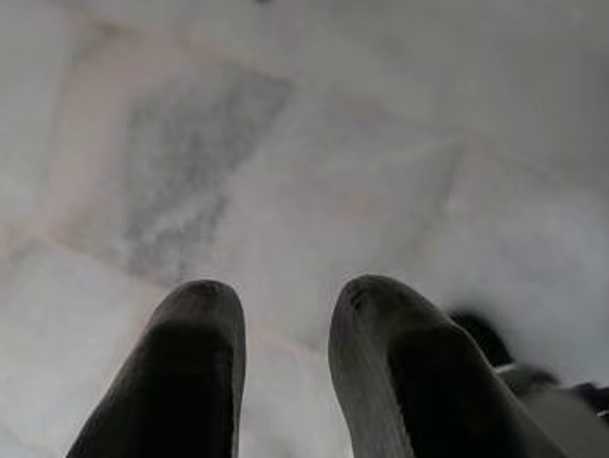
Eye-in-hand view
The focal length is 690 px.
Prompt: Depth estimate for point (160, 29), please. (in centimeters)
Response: 75.7 cm

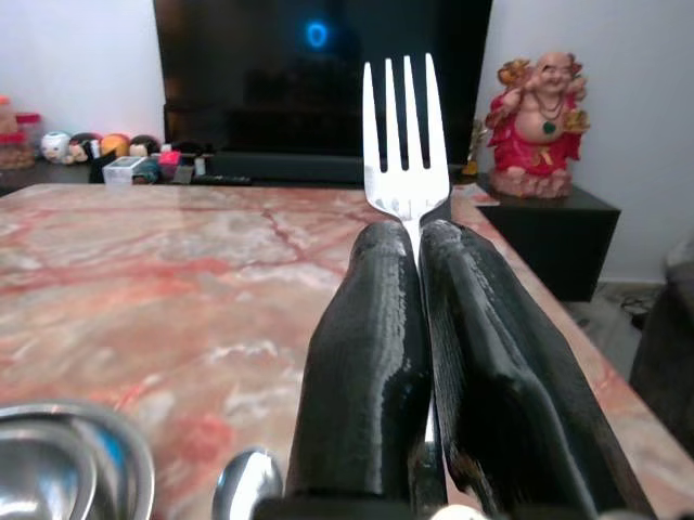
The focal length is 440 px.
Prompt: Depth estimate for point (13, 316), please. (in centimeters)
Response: 42.9 cm

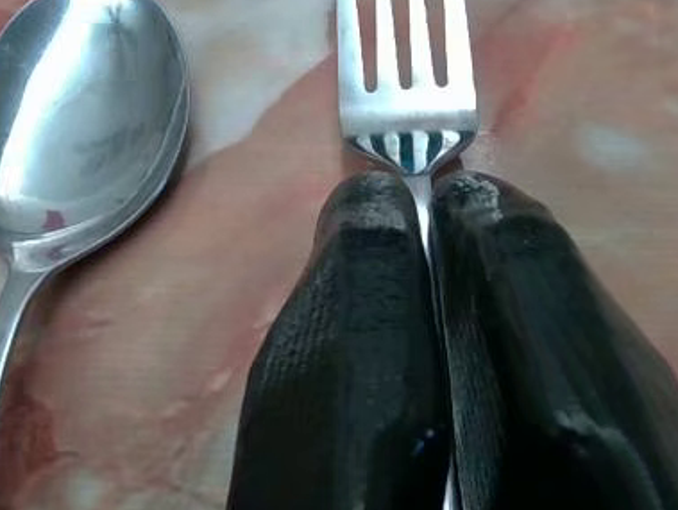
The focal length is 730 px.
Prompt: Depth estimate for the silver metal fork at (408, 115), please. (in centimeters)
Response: 13.3 cm

